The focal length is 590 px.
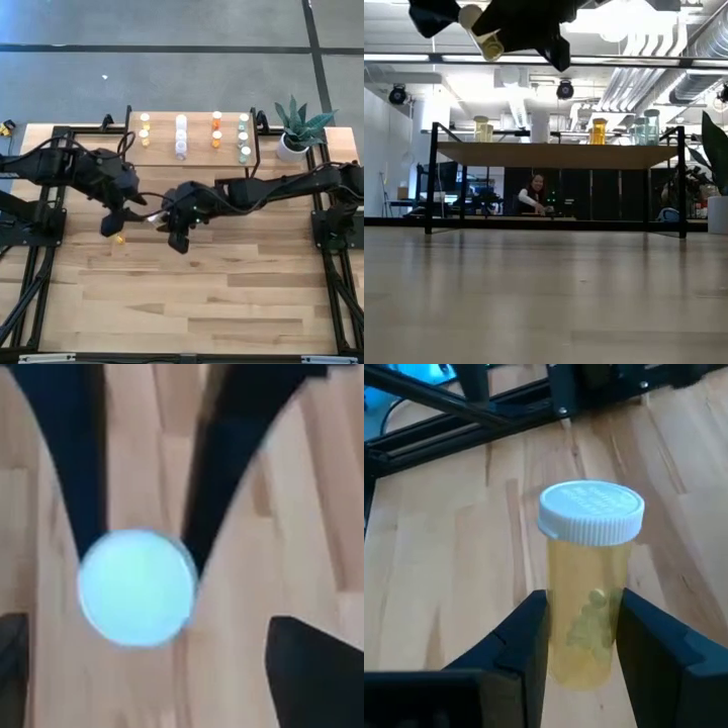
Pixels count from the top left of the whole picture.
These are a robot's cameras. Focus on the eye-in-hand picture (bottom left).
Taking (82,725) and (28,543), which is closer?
(82,725)

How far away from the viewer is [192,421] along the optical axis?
47.1cm

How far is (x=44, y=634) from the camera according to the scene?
0.363 m

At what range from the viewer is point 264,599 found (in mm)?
429

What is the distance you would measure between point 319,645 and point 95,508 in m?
0.071

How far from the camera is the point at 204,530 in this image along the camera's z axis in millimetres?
167

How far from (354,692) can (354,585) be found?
1.294 feet

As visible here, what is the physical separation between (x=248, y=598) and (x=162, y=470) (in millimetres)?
112

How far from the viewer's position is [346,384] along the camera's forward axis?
0.550 m

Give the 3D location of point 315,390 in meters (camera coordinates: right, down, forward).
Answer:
(0.115, -0.136, 0.532)

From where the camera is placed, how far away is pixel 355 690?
0.262 ft

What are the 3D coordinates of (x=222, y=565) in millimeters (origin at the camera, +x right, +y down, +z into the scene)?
(28, 14, 428)

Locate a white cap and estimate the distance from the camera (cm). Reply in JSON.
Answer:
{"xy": [139, 588], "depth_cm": 12.6}

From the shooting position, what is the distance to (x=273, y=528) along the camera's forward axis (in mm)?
457

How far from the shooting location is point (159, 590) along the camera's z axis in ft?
0.415

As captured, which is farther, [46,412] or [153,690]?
[153,690]

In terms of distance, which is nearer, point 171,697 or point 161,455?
point 171,697

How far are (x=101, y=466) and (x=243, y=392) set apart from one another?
0.041m
